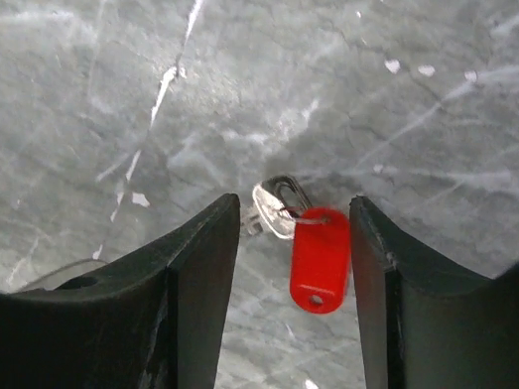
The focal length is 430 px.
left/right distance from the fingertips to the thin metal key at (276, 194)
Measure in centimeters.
0.8 to the left
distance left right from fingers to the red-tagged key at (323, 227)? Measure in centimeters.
1.0 to the right
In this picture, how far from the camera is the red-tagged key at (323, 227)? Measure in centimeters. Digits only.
15.8
